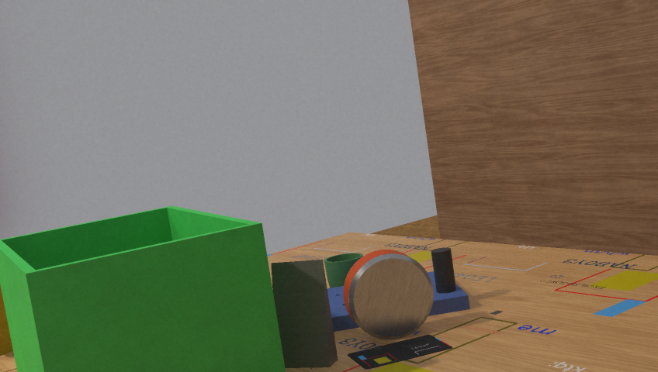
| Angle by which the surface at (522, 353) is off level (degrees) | 0 |
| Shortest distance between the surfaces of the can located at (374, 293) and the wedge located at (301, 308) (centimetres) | 3.4 |
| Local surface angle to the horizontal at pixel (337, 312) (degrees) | 1 |
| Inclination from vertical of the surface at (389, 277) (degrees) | 0 |
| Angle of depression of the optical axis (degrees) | 6 |
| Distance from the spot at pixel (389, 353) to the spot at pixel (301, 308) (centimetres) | 9.2 |
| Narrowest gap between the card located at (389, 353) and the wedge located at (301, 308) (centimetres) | 1.1 |
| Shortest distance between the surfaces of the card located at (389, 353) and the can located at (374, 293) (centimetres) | 0.7 |
